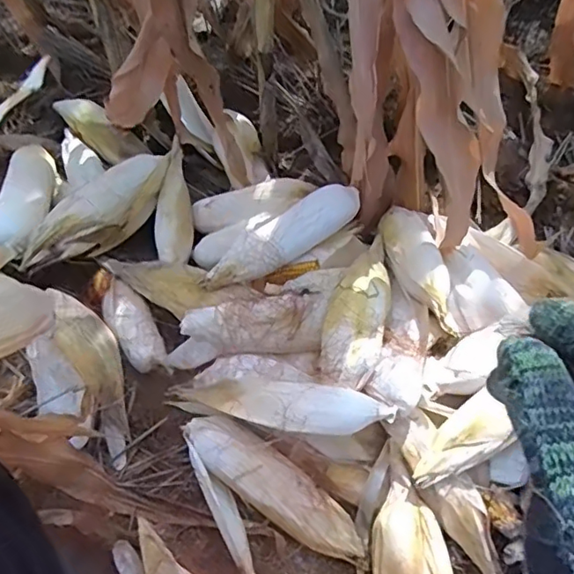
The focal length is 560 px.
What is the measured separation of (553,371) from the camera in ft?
0.692

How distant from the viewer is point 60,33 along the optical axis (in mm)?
1152

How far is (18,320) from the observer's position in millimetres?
264

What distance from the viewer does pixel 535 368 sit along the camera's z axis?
21.2 cm

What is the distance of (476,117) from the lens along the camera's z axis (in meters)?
0.686

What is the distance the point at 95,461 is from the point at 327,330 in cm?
34.7

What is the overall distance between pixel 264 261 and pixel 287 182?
171 mm

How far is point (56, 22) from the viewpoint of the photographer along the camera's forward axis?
44.27 inches

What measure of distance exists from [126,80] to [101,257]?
0.276m

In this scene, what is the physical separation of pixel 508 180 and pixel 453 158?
41.2 centimetres

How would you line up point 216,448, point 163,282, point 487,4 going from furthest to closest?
point 163,282 > point 216,448 > point 487,4

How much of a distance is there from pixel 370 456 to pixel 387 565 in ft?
0.394

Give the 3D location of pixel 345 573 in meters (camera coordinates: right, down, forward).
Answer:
(0.070, 0.341, 0.664)

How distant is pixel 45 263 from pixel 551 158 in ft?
3.082

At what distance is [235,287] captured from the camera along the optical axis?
768 mm

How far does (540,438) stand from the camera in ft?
0.652

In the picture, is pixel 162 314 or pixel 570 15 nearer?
pixel 162 314

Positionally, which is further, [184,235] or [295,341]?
[184,235]

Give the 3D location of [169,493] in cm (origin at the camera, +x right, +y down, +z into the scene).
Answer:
(-14.9, 26.1, 70.4)

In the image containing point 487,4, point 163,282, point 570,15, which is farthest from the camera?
point 570,15

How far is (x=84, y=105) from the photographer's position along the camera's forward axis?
1049 millimetres

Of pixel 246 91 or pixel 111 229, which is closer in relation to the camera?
pixel 111 229

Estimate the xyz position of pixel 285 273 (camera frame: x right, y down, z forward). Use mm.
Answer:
(-2, -20, 803)
